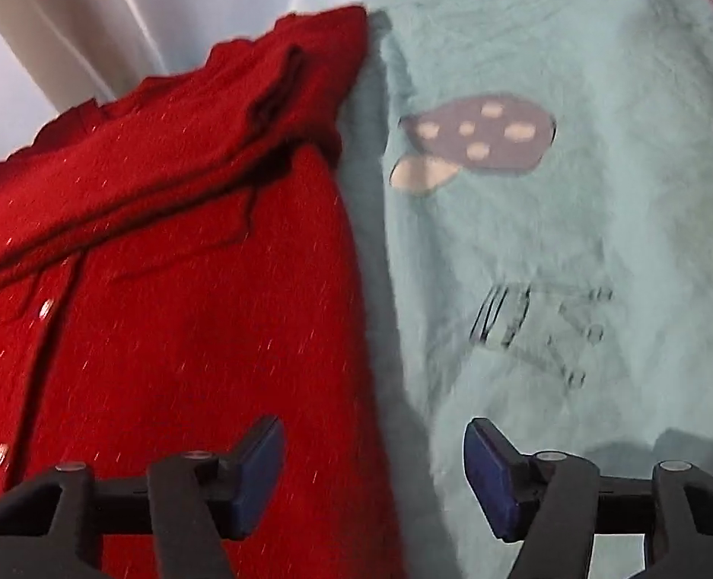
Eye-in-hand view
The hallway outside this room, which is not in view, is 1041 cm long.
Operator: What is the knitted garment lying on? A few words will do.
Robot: A patterned fabric sheet
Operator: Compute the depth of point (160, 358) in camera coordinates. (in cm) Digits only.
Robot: 29.5
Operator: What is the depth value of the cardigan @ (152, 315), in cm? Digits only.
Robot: 32.0
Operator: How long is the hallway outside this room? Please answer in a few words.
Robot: 1041 cm
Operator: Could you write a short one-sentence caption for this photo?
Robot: A gripper hovers over a folded knit garment laid on printed fabric.
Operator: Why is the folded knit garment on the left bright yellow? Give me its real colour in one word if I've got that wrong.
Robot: Red
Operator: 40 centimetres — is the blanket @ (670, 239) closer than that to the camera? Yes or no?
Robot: yes
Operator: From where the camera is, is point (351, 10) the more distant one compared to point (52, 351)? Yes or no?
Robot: yes
